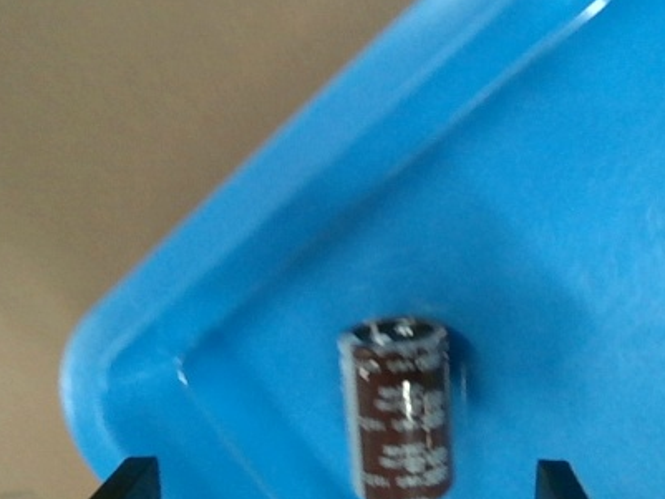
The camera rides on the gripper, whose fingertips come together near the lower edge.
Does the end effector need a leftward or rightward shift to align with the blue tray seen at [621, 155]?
right
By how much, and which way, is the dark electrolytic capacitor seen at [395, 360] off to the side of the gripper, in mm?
12 right
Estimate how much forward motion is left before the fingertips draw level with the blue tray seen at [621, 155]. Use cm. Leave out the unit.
1.0
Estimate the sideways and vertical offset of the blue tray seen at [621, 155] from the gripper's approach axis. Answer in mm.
71 right, 87 up
